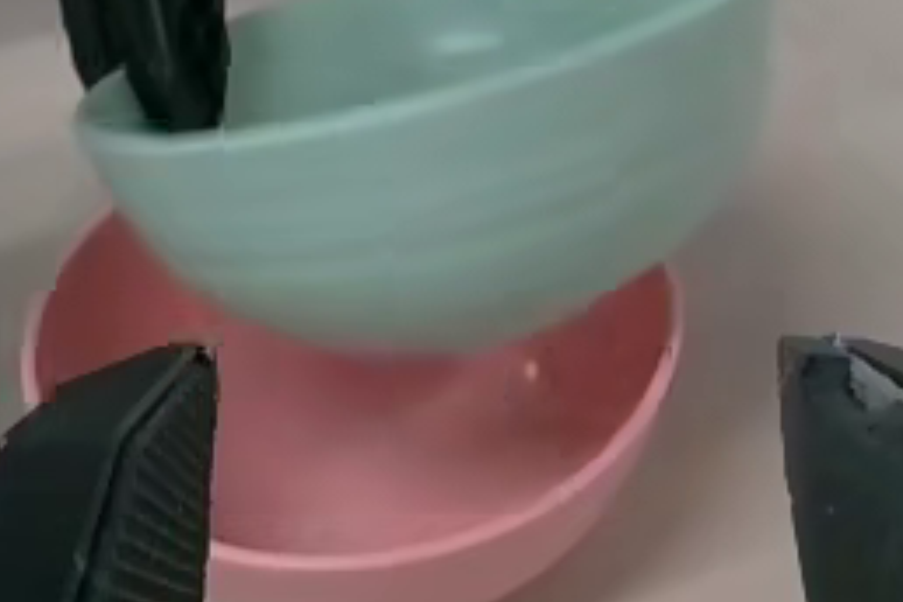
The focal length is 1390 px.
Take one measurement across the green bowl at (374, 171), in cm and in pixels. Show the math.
Real size ≈ 11.5 cm
Opposite edges: (142, 230), (763, 75)
Size in the image = √((763 − 142)² + (230 − 75)²) = 640 px
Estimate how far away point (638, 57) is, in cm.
22.2
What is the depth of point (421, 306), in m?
0.237
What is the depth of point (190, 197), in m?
0.235
